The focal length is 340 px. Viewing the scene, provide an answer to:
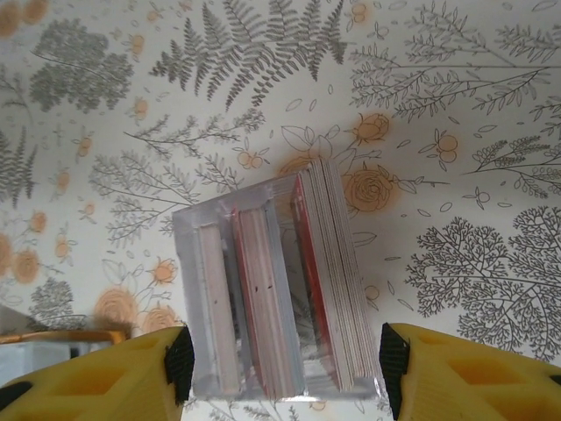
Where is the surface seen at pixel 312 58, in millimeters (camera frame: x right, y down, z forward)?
(20, -104, 233)

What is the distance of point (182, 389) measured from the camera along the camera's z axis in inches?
3.39

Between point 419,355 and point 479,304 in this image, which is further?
point 479,304

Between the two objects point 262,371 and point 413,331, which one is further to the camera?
point 262,371

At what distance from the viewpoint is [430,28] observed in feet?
0.69

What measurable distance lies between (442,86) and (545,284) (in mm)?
124

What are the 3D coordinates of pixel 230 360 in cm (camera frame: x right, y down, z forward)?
(-2.6, 7.4, 16.9)

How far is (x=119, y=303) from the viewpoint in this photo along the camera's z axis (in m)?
0.26

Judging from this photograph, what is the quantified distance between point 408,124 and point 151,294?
0.21m

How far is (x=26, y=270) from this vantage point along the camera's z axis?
0.958ft

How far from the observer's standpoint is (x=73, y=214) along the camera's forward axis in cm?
28.3

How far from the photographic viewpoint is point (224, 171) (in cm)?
24.3

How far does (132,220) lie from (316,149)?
15.1cm

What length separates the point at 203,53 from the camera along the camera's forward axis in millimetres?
262

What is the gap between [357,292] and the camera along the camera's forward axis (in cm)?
13.1

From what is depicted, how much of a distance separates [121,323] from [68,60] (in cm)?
24.0

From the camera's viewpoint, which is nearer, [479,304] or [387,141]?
[479,304]

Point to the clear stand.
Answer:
[206, 289]
